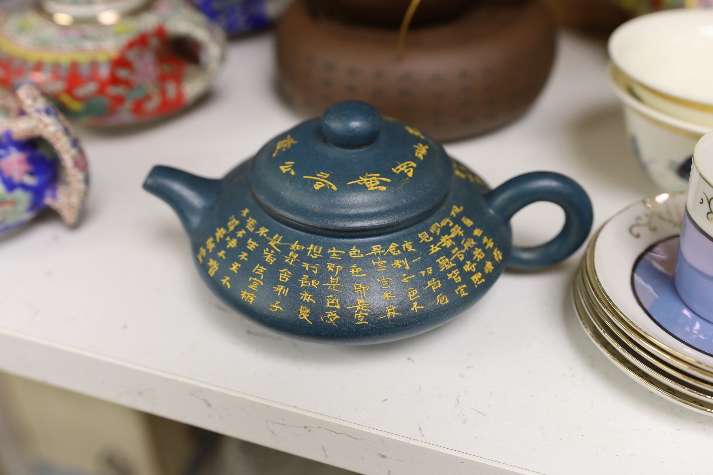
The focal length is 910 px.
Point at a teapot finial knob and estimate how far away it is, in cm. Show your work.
Position in the image: (351, 124)
Opposite edges: (322, 125), (381, 122)
Span in the image = √((381 - 322)² + (125 - 122)²) = 59 px
Real span ≈ 2.1 cm
Distance from the camera = focal length × real span / span in the image = 910 × 2.1 / 59 = 32.4 cm
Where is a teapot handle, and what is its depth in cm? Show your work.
Position in the image: (545, 193)
Opposite edges: (515, 177), (573, 251)
Span in the image = √((573 - 515)² + (251 - 177)²) = 94 px
Real span ≈ 3.5 cm
Distance from the camera = focal length × real span / span in the image = 910 × 3.5 / 94 = 33.9 cm
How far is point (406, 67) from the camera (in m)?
0.422
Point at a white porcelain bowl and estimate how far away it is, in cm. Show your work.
Position in the image: (657, 137)
Opposite edges: (610, 65), (687, 186)
Span in the image = √((687 - 610)² + (186 - 65)²) = 143 px
Real span ≈ 6.0 cm
Distance from the camera = focal length × real span / span in the image = 910 × 6.0 / 143 = 38.2 cm
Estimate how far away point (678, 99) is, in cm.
35.8
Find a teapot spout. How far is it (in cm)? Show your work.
Position in the image: (183, 193)
Opposite edges: (149, 173), (207, 207)
Span in the image = √((207 - 149)² + (207 - 173)²) = 67 px
Real span ≈ 2.6 cm
Distance from the camera = focal length × real span / span in the image = 910 × 2.6 / 67 = 35.3 cm
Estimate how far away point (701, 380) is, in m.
0.298
